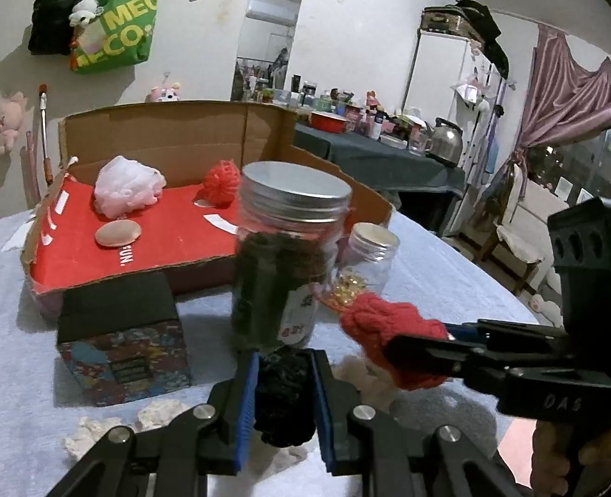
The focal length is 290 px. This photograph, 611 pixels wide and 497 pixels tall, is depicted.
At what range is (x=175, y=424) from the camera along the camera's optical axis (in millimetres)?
64

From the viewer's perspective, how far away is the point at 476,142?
187.7 centimetres

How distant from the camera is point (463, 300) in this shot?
12.41 inches

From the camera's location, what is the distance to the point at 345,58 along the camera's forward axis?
1471 mm

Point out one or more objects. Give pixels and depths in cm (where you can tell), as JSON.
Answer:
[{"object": "black fuzzy ball", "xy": [285, 401], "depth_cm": 9.9}, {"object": "red-lined cardboard box", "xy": [171, 238], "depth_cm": 28.9}, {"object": "black patterned box", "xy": [122, 335], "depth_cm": 11.1}, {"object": "pink mesh puff", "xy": [126, 191]}, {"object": "red mesh ball", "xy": [220, 182]}]

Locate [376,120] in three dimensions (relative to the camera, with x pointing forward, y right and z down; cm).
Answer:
(139.5, 38.4, -68.7)

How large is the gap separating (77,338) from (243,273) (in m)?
0.10

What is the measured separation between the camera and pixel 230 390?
3.38 inches

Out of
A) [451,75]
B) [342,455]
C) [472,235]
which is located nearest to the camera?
[342,455]

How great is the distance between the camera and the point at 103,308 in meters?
0.12

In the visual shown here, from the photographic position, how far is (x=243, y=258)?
15.2 centimetres

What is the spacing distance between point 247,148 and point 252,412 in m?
0.44

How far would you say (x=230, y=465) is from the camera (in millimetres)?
58

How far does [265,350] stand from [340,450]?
4.42 inches

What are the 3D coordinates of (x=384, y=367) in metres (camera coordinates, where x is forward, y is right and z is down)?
(0.144, 0.045, 0.064)

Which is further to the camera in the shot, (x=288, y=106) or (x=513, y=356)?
(x=288, y=106)

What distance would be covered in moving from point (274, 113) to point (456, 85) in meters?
1.76

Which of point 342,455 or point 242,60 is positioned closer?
point 342,455
